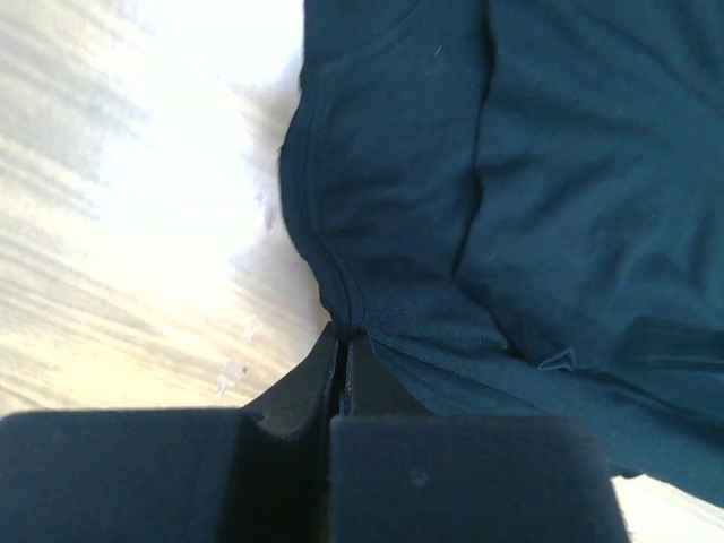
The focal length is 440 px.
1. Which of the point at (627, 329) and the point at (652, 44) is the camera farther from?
The point at (627, 329) lies farther out.
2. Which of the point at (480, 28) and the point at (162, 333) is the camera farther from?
The point at (162, 333) lies farther out.
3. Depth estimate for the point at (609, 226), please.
It's about 22.8 cm away.
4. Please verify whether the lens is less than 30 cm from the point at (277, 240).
Yep
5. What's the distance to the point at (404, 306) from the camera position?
Maybe 21.8 cm.
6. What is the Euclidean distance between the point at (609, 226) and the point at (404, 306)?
roughly 11.5 cm
